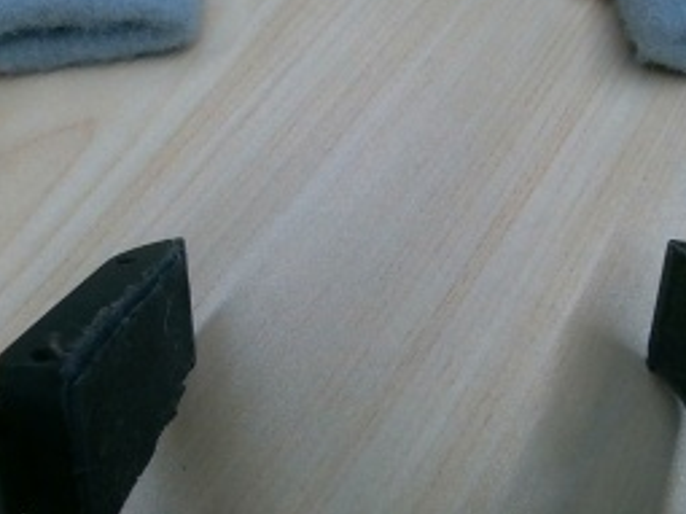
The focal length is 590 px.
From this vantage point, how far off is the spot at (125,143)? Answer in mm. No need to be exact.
127

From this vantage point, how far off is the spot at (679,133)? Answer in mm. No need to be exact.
123

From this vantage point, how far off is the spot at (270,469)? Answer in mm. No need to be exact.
97

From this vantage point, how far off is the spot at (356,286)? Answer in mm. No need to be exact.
111

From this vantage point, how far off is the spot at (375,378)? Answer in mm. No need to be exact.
103

